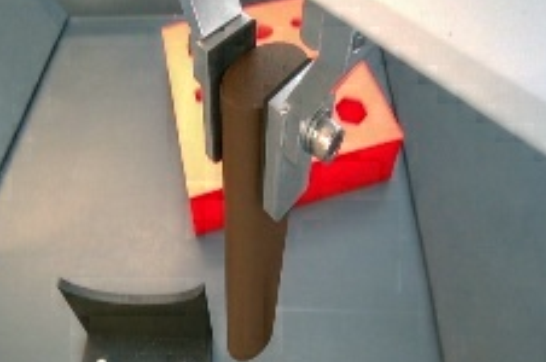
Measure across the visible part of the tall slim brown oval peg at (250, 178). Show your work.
Physical span ≈ 15.2 cm
Endpoints: (231, 354), (266, 47)
Span in the image = √((266 − 231)² + (354 − 47)²) = 309 px
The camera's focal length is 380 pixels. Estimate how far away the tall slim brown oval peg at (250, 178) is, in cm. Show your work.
Distance from the camera = focal length × physical span / span in the image = 380 × 15.2 / 309 = 18.7 cm
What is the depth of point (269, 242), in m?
0.174
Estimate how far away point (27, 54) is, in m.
0.537
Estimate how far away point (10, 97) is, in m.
0.500
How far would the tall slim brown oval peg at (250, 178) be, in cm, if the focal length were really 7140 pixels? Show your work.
Distance from the camera = focal length × physical span / span in the image = 7140 × 15.2 / 309 = 351.2 cm
